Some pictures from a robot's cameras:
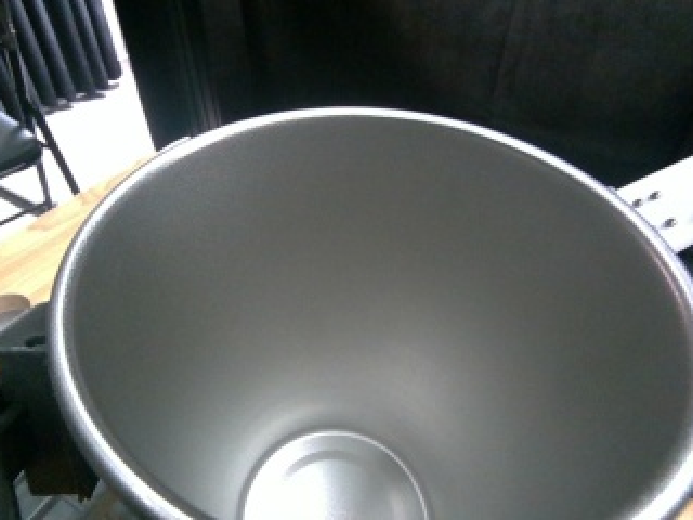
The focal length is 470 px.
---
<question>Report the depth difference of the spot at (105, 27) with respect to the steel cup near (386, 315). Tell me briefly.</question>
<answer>Estimated 191.8 cm.</answer>
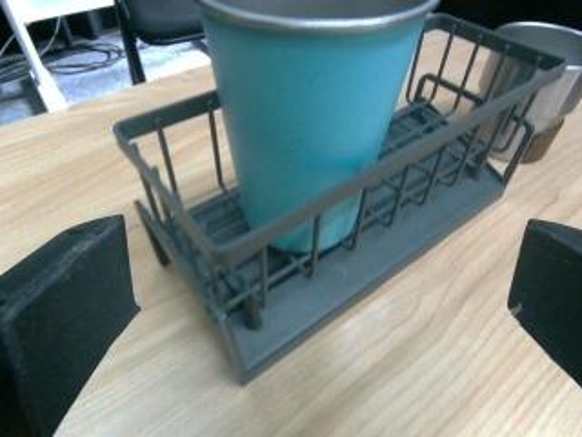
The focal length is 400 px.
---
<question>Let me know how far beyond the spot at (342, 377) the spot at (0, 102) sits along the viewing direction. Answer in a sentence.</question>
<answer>Depth difference is 134.5 cm.</answer>
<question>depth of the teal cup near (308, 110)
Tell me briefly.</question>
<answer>Approximately 12.9 cm.</answer>
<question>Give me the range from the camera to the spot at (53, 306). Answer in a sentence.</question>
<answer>I'd say 6.2 cm.</answer>
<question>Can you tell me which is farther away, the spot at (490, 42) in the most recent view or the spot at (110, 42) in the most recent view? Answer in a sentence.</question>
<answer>I think the spot at (110, 42) in the most recent view.</answer>
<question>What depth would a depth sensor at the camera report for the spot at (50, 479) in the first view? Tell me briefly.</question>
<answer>Depth: 7.1 cm.</answer>
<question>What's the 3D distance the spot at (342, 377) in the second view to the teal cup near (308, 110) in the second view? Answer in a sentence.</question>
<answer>I'd say 13.9 cm.</answer>
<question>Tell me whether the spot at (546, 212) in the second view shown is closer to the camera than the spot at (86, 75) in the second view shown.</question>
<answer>yes</answer>
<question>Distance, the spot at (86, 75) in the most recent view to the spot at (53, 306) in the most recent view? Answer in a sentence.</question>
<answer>I get 193.7 cm.</answer>
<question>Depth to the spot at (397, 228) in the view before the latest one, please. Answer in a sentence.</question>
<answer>That's 10.9 cm.</answer>
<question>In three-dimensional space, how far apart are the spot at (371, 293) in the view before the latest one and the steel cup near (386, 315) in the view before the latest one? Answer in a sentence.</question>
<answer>That's roughly 0.7 cm.</answer>
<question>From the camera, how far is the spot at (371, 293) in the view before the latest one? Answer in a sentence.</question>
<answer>The camera is 11.9 cm from the spot at (371, 293) in the view before the latest one.</answer>
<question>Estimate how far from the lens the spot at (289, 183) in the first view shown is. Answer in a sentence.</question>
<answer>It's 10.0 cm away.</answer>
